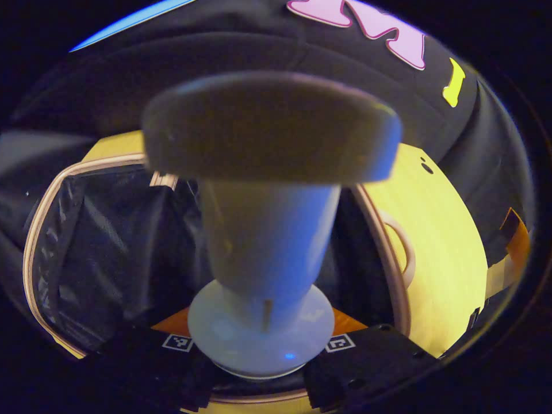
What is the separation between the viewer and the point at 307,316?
0.075 metres

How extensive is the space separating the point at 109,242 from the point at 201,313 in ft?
0.592

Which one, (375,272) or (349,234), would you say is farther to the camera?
(349,234)

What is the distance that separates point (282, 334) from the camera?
0.065 meters

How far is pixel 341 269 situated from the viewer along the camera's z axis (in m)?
0.203

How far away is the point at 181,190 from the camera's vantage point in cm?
22.0

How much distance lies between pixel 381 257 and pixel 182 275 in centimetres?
20.5

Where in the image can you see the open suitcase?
(83, 241)

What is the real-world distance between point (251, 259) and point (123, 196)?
0.250 meters

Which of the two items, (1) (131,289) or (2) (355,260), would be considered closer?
(1) (131,289)

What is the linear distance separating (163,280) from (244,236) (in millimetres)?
151

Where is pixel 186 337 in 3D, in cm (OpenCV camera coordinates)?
(-4.3, 7.3, 6.2)

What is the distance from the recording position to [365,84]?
0.271 m

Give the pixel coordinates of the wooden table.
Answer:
(444,230)

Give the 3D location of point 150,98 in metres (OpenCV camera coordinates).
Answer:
(-0.247, -0.256, 0.248)

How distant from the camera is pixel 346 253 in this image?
0.205 m

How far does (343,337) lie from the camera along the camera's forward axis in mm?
66

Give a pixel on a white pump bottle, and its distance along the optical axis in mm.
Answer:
[269,241], 46 mm

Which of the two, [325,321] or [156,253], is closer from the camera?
[325,321]

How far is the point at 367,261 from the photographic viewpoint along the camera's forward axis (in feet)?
0.575
